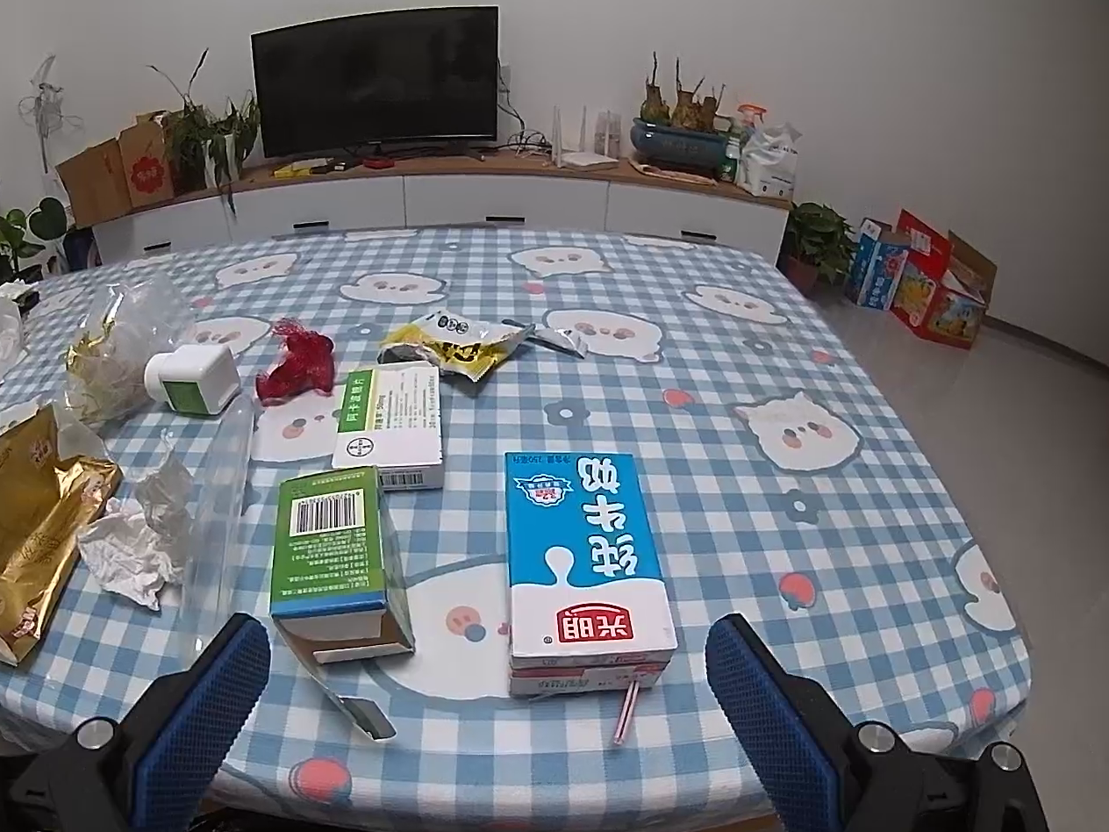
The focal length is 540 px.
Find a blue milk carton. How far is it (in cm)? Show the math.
Position in the image: (589, 603)
Opposite edges: (509, 574), (660, 570)
Span in the image = sqrt((660 - 509)^2 + (574 - 570)^2) = 151 px
Physical span ≈ 6.2 cm
Distance from the camera = focal length * physical span / span in the image = 540 * 6.2 / 151 = 22.2 cm
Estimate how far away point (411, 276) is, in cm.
50.8
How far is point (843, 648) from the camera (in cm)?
22.5
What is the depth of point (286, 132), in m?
1.32
